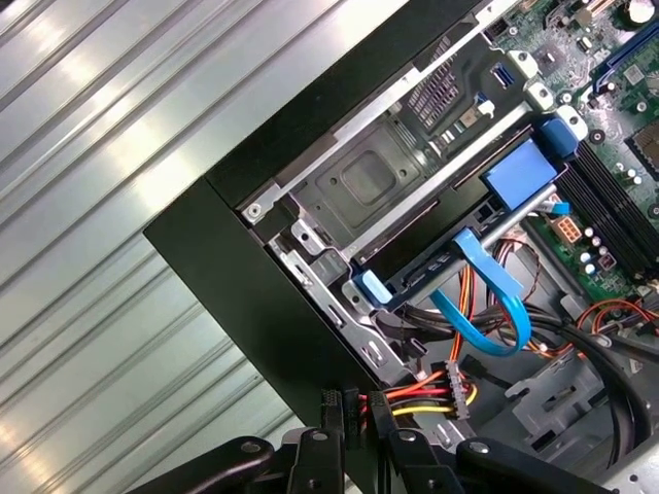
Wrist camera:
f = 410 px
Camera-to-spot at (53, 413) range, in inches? Looks like 13.8 in.
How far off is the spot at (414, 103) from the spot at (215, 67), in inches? Around 6.6 in.
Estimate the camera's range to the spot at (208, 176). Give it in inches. Looks like 6.5 in.
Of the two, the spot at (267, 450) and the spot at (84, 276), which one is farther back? Farther: the spot at (84, 276)
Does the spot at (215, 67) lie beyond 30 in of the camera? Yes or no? No
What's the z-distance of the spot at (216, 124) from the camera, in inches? 13.3 in or so.
